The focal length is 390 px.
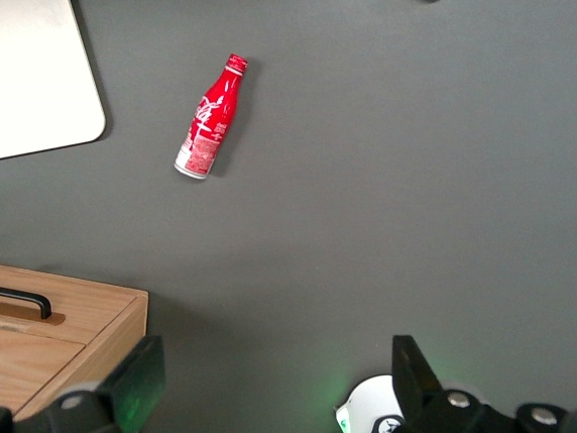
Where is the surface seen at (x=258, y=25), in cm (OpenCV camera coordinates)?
(-4.4, -28.1, 56.7)

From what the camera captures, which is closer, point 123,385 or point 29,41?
point 123,385

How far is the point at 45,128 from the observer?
24.54 inches

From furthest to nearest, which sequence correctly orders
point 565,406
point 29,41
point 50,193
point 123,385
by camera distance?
point 565,406 → point 50,193 → point 29,41 → point 123,385

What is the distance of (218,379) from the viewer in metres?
0.72

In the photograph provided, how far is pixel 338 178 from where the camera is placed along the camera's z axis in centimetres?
61.6

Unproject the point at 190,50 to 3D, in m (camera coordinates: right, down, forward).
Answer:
(-0.148, -0.249, 0.581)

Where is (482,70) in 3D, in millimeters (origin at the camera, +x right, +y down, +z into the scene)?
(289, -218, 562)

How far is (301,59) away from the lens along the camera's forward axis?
1.886 feet

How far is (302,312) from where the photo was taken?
0.68 meters

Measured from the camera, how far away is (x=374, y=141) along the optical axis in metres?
0.60

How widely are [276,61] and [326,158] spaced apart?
0.17 metres

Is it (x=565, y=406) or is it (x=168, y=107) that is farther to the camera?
(x=565, y=406)

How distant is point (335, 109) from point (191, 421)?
2.082ft

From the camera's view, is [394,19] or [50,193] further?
[50,193]

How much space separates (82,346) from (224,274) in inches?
9.24

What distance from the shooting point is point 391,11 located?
0.55 meters

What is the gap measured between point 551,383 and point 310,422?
44.5 centimetres

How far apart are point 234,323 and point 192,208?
0.22 metres

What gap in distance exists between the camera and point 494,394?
0.70 metres

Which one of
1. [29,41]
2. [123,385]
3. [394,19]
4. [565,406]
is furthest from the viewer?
[565,406]

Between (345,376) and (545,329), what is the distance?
359mm

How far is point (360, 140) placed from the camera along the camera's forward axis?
0.60 meters
